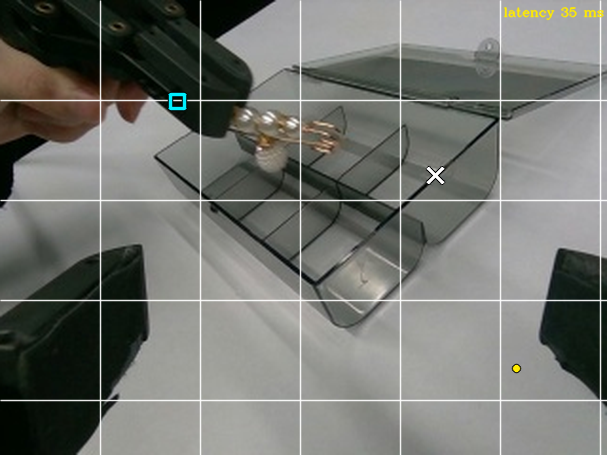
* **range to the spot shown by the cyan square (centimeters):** 15
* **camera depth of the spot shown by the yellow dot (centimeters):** 16
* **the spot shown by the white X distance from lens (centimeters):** 18
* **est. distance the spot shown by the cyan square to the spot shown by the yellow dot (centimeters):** 16
